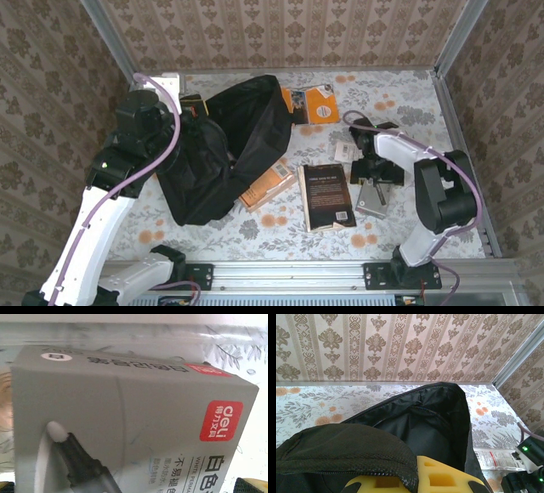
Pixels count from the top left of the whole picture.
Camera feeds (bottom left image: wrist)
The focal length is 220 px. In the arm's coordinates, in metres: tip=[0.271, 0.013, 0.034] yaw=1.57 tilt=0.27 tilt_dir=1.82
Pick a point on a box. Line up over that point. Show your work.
Box: pixel (132, 434)
Spot straight below the gripper: (125, 490)
Gap right in the picture ≈ -0.001 m
Gap up in the picture ≈ 0.034 m
Picture right, in the arm's axes = (cos(yaw), sin(yaw)) = (cos(1.57), sin(1.57)) = (0.001, 1.000)
Picture up, in the arm's axes = (-sin(yaw), cos(yaw)) = (-1.000, 0.001)
Move = gap right × picture right + gap up × picture up = -0.001 × (0.001, 1.000) + 0.034 × (-1.000, 0.001) = (-0.034, -0.001) m
Target = tip + move = (0.271, 0.013) + (-0.034, -0.001) = (0.237, 0.012) m
Length of the move = √((-0.034)² + (-0.001)²) = 0.034 m
Lined up before the move (within 0.02 m)? 0.034 ≥ 0.02, so no
